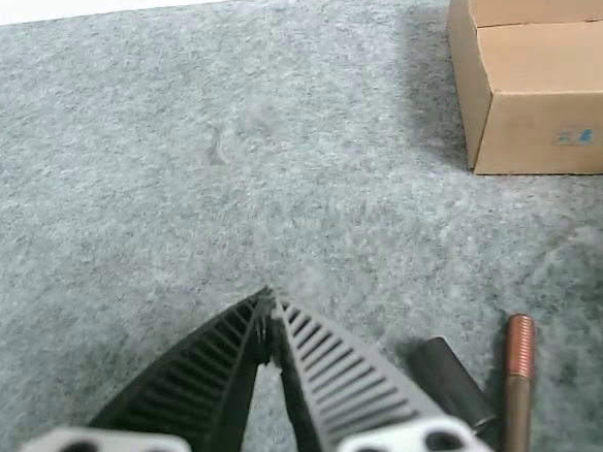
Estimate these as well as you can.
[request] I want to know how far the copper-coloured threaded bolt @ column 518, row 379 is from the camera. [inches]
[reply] approx. 6.8 in
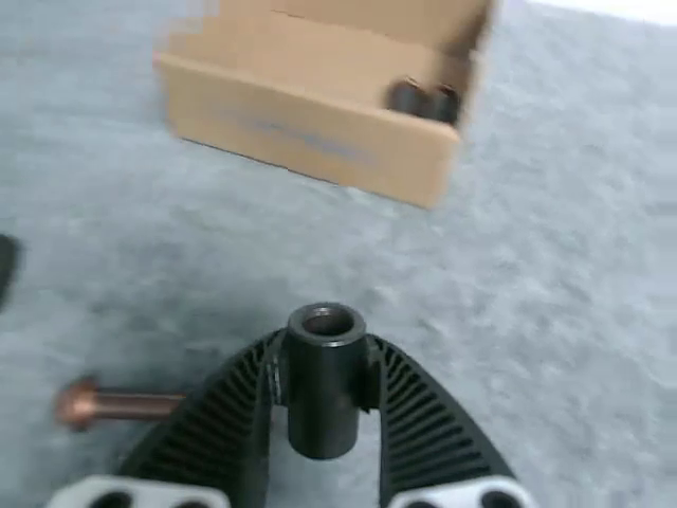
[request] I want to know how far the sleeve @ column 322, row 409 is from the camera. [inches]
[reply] approx. 4.5 in
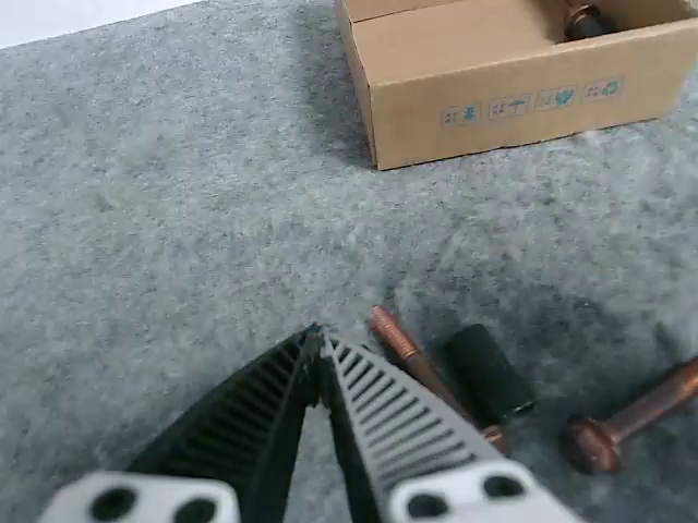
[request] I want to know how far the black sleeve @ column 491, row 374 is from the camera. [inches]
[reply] approx. 6.8 in
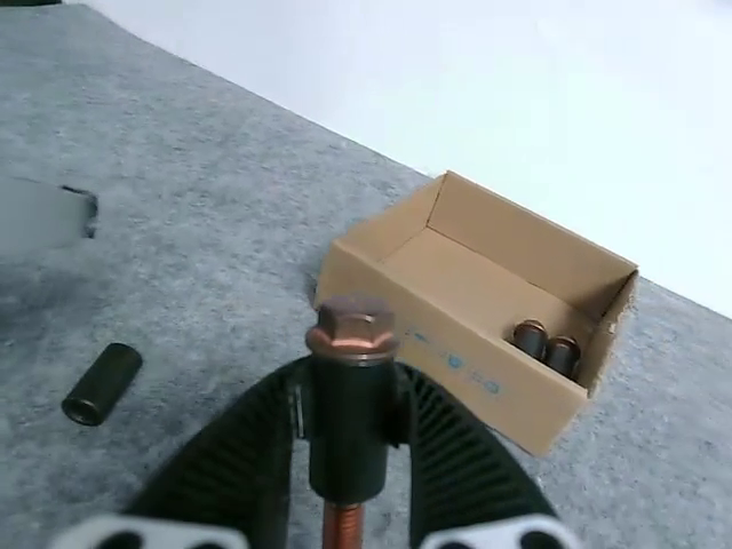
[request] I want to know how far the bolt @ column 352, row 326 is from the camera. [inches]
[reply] approx. 4.1 in
